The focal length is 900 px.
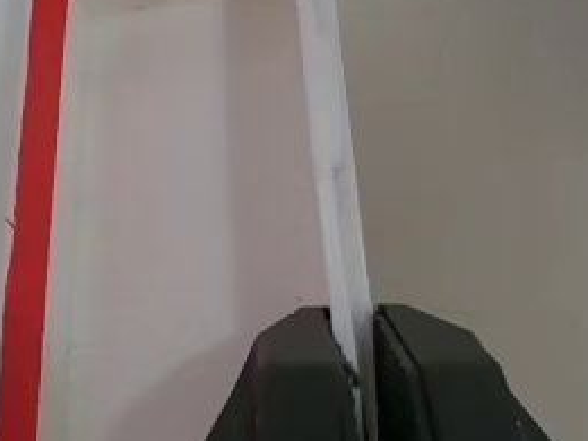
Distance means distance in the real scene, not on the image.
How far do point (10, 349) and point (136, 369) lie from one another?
1.7 centimetres

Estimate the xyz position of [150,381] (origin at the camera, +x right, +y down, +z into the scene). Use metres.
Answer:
(-0.018, 0.020, 0.110)

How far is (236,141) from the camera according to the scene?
12.9 cm

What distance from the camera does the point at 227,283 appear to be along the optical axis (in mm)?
116

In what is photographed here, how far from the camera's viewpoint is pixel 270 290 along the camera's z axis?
11.3 cm

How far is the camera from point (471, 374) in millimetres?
75

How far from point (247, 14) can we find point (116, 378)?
0.063m

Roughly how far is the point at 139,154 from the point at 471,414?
0.076 meters

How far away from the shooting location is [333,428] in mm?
69

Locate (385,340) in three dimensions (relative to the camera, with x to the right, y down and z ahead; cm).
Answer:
(0.8, 1.1, 8.3)

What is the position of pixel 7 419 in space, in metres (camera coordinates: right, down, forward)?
(-0.036, 0.025, 0.109)

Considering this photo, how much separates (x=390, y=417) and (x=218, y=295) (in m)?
0.042

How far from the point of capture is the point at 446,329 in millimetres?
84

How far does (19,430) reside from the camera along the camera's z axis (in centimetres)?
10.9

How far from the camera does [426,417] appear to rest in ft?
0.230

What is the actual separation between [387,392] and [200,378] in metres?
0.035

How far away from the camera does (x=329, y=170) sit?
98mm

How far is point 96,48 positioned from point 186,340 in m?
0.056
